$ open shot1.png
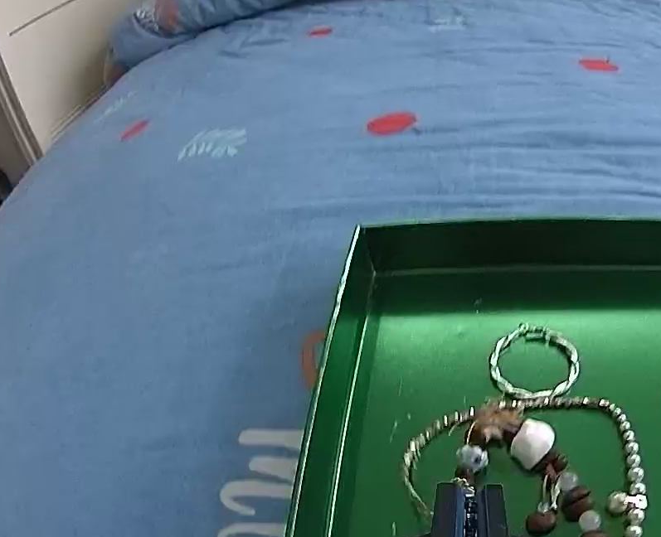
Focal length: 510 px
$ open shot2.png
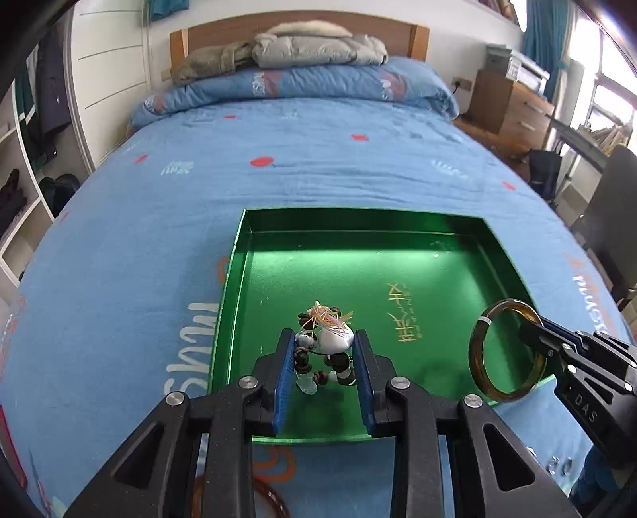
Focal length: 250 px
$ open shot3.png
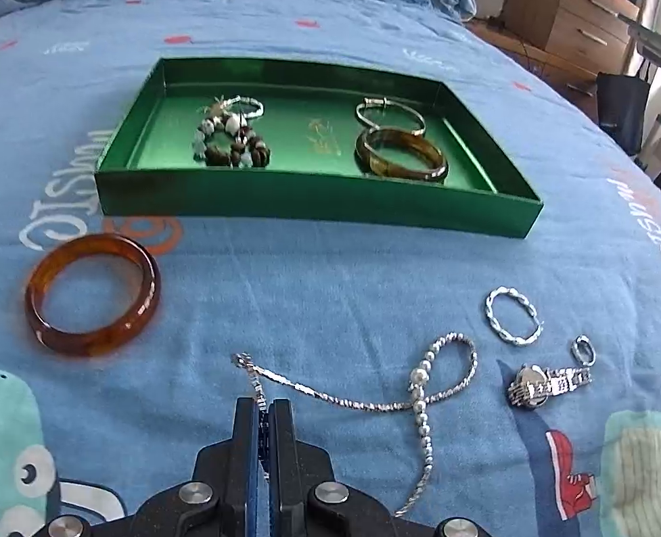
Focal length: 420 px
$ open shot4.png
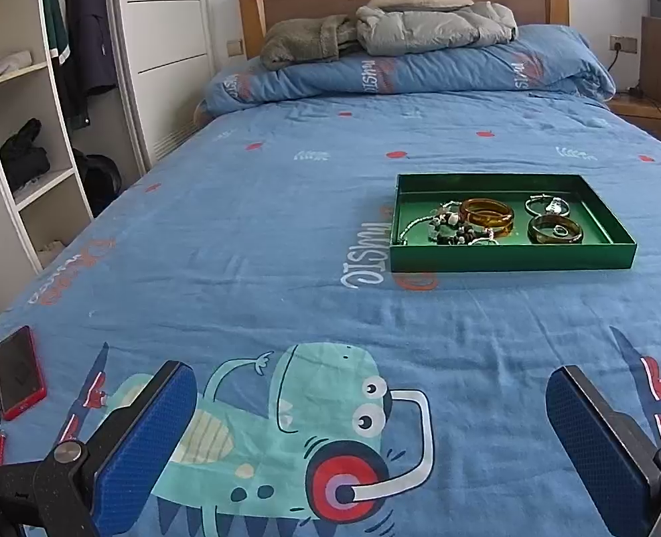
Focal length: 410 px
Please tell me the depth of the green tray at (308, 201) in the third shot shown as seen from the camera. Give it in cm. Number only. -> 25
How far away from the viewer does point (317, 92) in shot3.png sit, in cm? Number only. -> 41
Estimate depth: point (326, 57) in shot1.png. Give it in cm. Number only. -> 64
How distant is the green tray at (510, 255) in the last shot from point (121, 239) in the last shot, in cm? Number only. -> 63
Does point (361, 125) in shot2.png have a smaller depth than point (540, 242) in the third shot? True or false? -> False
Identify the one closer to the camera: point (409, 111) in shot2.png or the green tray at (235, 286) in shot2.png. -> green tray at (235, 286) in shot2.png
